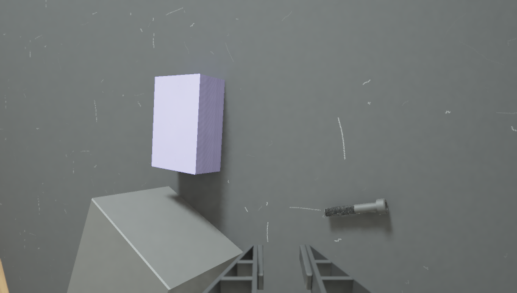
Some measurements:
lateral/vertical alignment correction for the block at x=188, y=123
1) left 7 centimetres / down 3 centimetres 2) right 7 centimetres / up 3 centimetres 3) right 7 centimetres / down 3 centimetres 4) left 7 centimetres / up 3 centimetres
4) left 7 centimetres / up 3 centimetres
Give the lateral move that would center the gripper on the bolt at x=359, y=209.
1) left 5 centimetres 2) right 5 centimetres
2) right 5 centimetres
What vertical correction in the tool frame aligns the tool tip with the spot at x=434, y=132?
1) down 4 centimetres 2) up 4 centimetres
2) up 4 centimetres
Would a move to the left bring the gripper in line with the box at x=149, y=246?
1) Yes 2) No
1) Yes
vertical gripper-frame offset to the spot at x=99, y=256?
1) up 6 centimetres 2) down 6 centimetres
2) down 6 centimetres
